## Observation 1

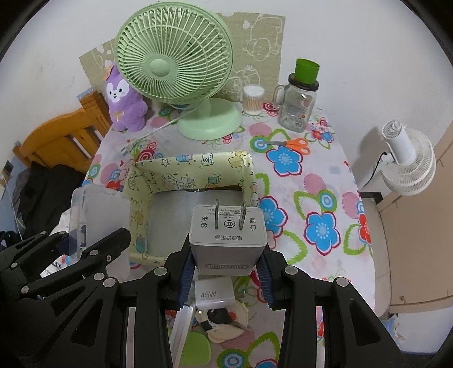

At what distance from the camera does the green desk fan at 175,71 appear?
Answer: 214 millimetres
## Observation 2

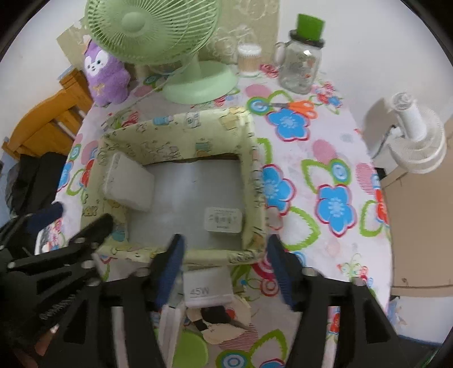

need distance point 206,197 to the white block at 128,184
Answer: 109 millimetres
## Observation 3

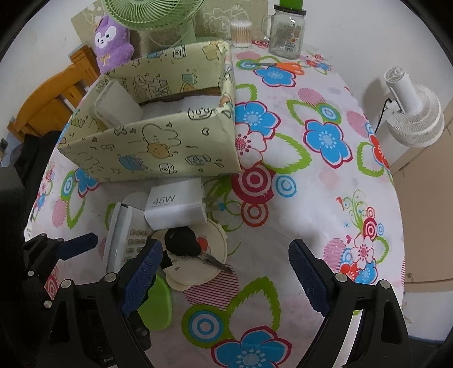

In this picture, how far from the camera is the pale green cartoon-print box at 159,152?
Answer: 146 millimetres
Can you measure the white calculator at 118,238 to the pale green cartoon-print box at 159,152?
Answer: 82 millimetres
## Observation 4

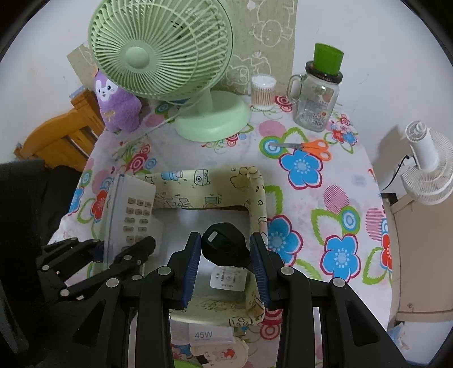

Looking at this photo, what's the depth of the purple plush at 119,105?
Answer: 327 millimetres
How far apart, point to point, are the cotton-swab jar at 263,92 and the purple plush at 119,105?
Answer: 341 millimetres
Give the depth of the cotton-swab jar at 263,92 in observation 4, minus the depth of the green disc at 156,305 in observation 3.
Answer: 175 millimetres
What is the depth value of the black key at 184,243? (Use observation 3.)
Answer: 164 millimetres
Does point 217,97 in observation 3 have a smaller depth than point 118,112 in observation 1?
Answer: yes
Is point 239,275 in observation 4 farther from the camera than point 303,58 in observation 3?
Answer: no
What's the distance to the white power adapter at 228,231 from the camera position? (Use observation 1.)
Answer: 88 millimetres
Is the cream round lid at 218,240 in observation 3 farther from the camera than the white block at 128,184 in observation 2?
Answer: no
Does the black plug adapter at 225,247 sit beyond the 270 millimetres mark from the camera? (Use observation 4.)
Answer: no
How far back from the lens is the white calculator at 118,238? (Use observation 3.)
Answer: 123 millimetres
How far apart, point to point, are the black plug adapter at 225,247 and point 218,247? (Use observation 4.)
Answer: 5 millimetres
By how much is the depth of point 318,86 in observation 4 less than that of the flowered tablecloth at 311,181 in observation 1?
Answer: 100 millimetres
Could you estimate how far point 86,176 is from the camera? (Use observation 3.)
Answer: 222 millimetres
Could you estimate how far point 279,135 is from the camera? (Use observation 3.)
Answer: 219 millimetres
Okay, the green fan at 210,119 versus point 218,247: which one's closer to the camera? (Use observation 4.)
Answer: point 218,247
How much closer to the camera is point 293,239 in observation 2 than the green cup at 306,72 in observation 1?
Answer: 44 millimetres
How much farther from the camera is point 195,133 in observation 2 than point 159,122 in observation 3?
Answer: 89 millimetres
